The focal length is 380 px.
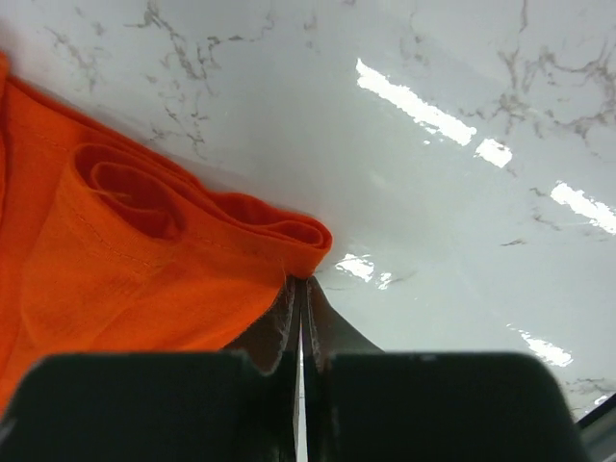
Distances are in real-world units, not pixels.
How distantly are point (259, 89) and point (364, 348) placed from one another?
0.085 metres

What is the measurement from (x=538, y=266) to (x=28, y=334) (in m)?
0.209

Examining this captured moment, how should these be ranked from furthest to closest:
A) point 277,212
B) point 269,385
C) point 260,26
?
point 277,212
point 260,26
point 269,385

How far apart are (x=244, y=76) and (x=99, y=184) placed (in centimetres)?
5.9

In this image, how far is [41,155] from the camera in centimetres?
12.6

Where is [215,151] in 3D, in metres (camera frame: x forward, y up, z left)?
(0.129, 0.027, 0.031)

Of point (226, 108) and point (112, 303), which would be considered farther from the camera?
point (112, 303)

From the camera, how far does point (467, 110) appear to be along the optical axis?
0.401 ft

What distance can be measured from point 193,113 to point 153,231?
4.3cm

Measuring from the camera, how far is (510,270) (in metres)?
0.151

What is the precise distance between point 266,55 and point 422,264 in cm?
9.5

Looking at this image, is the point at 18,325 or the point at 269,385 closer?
the point at 269,385

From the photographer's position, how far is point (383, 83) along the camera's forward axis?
0.389 feet

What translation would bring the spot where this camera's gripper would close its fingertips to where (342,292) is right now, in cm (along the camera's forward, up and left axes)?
(0.6, -0.4, -1.7)

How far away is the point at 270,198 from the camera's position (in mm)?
137

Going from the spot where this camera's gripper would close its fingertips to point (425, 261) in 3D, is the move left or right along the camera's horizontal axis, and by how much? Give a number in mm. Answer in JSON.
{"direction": "right", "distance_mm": 49}

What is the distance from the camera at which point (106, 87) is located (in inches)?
4.68

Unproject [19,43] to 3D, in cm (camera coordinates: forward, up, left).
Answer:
(11.3, 5.7, 8.7)

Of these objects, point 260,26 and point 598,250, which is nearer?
point 260,26

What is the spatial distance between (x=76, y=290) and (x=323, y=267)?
0.311ft

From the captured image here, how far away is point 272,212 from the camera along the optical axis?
13.7 cm

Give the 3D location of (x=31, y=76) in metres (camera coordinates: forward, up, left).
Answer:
(0.117, 0.049, 0.087)

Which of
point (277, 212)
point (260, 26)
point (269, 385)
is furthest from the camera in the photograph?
point (277, 212)

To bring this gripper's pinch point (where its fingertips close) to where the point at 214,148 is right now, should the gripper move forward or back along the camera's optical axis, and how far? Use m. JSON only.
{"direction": "back", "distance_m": 0.021}

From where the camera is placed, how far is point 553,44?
4.47 inches

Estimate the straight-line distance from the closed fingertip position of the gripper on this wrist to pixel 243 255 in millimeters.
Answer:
26

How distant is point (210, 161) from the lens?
13.0 centimetres
